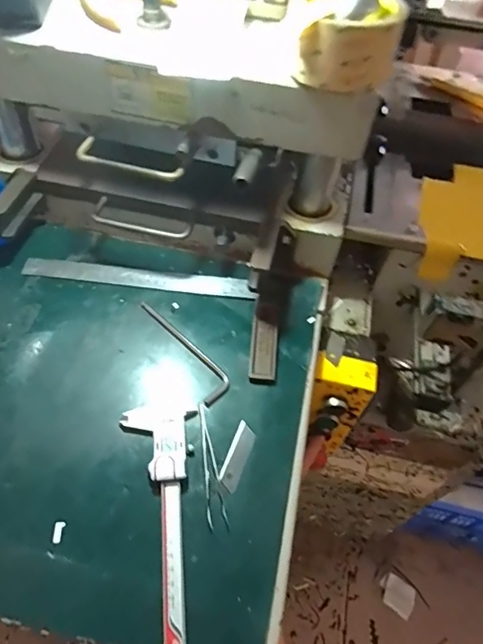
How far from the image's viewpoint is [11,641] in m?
1.065

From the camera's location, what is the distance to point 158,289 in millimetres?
542

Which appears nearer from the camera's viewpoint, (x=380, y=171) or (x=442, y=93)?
(x=380, y=171)

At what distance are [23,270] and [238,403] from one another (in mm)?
303

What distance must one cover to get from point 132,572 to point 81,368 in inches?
7.88

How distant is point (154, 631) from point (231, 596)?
62 millimetres

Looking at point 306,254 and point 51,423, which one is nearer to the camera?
point 51,423

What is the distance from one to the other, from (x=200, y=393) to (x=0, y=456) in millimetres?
190

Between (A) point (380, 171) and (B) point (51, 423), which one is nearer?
(B) point (51, 423)

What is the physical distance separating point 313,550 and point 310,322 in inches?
36.96

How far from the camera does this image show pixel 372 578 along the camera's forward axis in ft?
3.984

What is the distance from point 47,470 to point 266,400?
21.3 cm

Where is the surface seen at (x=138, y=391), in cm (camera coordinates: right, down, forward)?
(-10.3, 6.9, 45.8)

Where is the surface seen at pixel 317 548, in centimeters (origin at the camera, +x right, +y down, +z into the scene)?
(20.1, 60.2, 124.0)

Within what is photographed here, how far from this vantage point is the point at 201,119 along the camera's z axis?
0.454 meters

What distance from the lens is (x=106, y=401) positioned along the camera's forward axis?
1.478ft

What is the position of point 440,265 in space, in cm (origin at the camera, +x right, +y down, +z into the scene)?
(23.2, -6.6, 54.9)

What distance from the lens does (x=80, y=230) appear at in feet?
1.912

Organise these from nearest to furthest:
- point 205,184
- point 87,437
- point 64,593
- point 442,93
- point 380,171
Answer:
1. point 64,593
2. point 87,437
3. point 205,184
4. point 380,171
5. point 442,93

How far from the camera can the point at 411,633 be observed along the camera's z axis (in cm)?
115.1

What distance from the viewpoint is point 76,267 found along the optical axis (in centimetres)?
54.6

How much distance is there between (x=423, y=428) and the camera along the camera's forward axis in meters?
0.697

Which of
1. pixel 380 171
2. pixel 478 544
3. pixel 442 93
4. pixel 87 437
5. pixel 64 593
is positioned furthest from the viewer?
pixel 478 544
